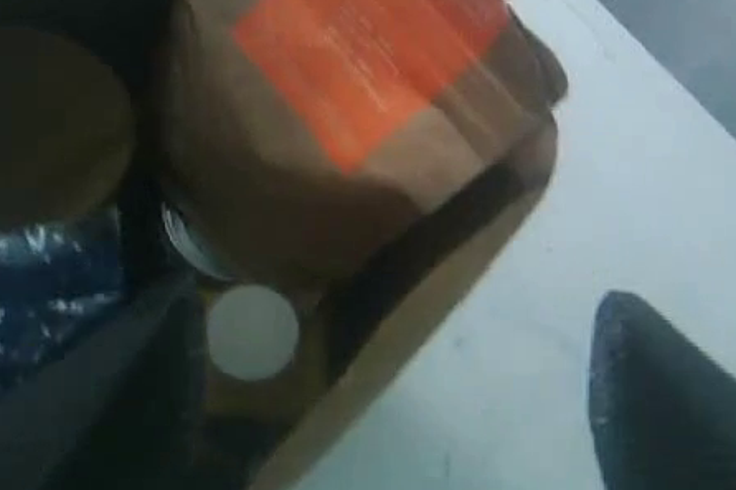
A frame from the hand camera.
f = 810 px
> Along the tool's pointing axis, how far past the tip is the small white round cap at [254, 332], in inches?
6.1 inches along the approach axis.
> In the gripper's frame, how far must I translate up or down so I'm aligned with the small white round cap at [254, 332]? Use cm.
You'd move 10.6 centimetres down.
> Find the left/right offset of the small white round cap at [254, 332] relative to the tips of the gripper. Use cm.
It's 5.4 centimetres to the left.
